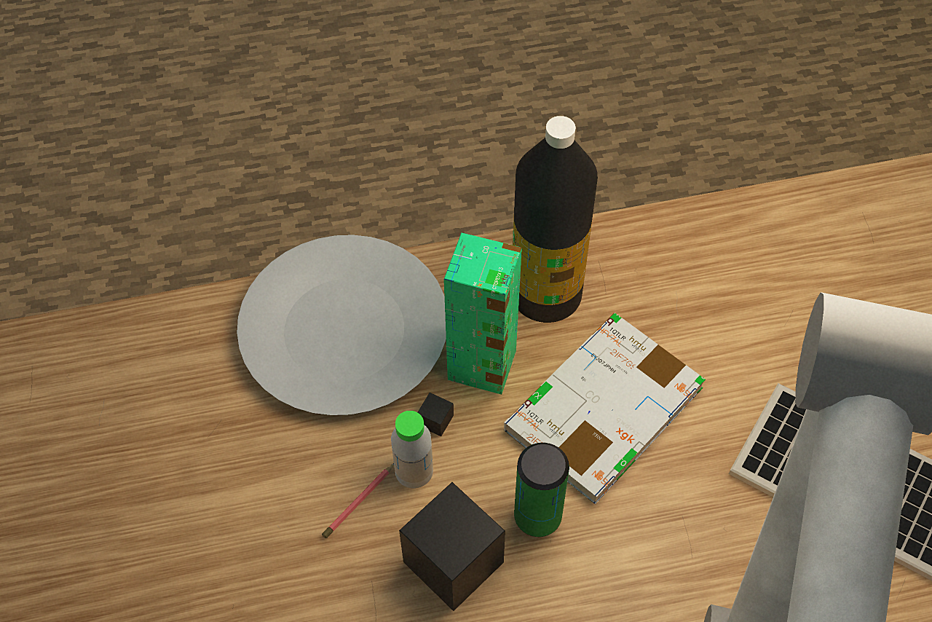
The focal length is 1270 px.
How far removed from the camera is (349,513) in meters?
1.400

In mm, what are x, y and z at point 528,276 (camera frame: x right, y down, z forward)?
(72, -40, 1464)

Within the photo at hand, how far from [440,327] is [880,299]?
1.769ft

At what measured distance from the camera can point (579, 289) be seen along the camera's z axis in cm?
151.0

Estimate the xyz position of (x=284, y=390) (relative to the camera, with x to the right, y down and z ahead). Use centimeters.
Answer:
(-21.0, 9.2, 146.7)

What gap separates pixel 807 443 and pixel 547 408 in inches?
21.03

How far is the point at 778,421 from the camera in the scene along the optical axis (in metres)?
1.443

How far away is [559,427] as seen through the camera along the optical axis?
56.56 inches

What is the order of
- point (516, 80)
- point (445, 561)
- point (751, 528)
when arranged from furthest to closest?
point (516, 80) → point (751, 528) → point (445, 561)

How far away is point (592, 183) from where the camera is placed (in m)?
1.346

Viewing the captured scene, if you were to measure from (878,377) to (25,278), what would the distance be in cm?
188.3

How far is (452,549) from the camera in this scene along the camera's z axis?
128.6cm

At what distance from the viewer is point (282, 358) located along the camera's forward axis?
59.13 inches

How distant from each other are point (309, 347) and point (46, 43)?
4.924 ft

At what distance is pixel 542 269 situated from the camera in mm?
1439

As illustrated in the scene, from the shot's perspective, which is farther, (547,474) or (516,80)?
(516,80)

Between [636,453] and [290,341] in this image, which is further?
[290,341]

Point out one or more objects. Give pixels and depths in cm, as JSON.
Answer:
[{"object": "box", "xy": [482, 312], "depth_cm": 134.0}, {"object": "can", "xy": [540, 489], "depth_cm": 127.8}]
